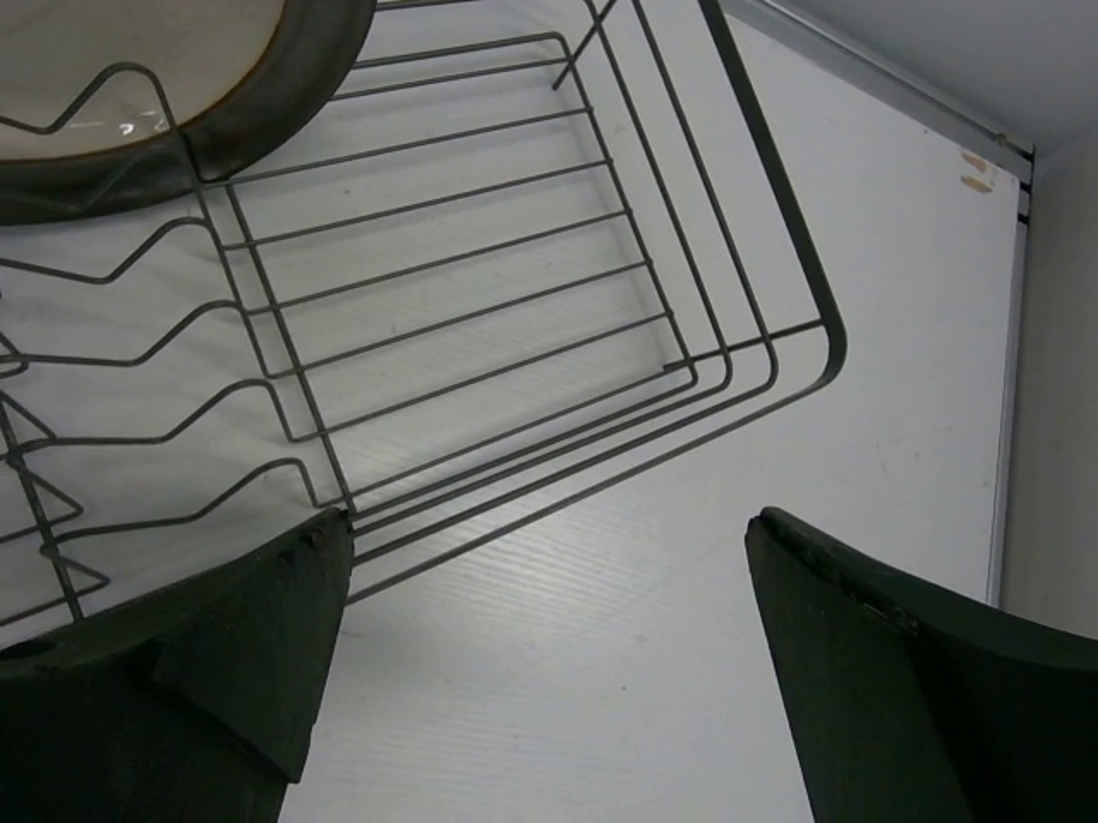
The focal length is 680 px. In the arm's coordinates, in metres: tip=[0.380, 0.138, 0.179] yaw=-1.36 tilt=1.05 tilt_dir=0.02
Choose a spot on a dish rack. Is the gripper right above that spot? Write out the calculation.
Dish rack: at (474, 304)
Spot straight below the gripper: (424, 532)
Offset right in the picture: about 0.020 m
Offset up in the picture: about 0.114 m
Picture right, in the arm's axes = (cos(yaw), sin(yaw)) = (cos(-1.36), sin(-1.36)) = (0.209, -0.978)
Picture up, in the arm's axes = (-sin(yaw), cos(yaw)) = (0.978, 0.209)
Move = offset right * picture right + offset up * picture up = 0.020 * (0.209, -0.978) + 0.114 * (0.978, 0.209) = (0.116, 0.004) m
Target = tip + move = (0.380, 0.138) + (0.116, 0.004) = (0.496, 0.142) m
Length of the move = sqrt(0.116^2 + 0.004^2) = 0.116 m
Lined up (within 0.02 m)? 0.116 >= 0.02, so no
